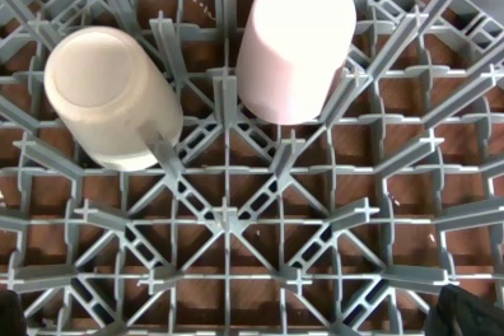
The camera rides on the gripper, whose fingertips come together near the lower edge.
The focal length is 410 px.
Still short of the pink cup @ (298,33) after the jaws advance 8 cm straight ahead? Write 1 for yes and 0 for no. -> 1
Using the camera on the wrist, should the hand be nudged up or down to point right at the pink cup @ (298,33)? -> Up.
Could you work out how far sideways the hand must move to line up with the pink cup @ (298,33)? -> 4.2 cm right.
